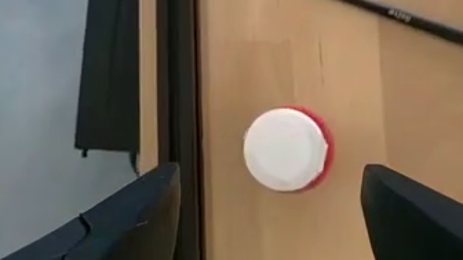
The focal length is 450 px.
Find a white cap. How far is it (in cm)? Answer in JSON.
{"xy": [290, 147], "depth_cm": 14.4}
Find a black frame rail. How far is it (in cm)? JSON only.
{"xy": [177, 6], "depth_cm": 25.2}
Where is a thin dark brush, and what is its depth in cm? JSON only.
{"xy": [431, 28], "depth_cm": 23.1}
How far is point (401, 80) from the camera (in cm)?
23.4
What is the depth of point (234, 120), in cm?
24.9
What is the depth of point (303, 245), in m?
0.235
